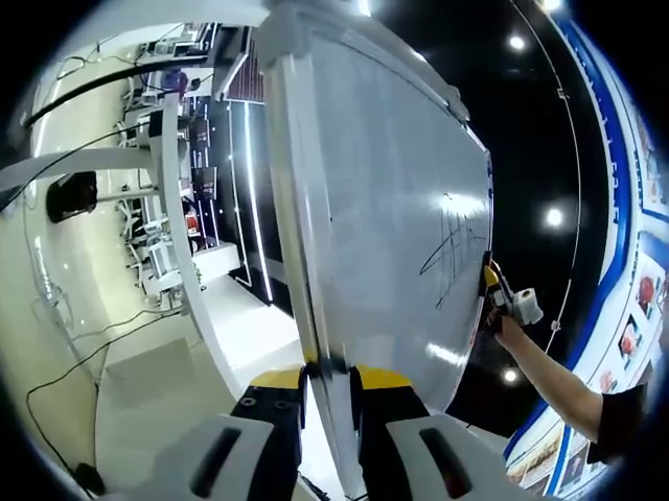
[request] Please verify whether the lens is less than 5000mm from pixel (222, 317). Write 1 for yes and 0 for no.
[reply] 1
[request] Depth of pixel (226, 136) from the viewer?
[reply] Somewhere near 2490mm.
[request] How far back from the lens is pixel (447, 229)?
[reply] Maybe 194mm.
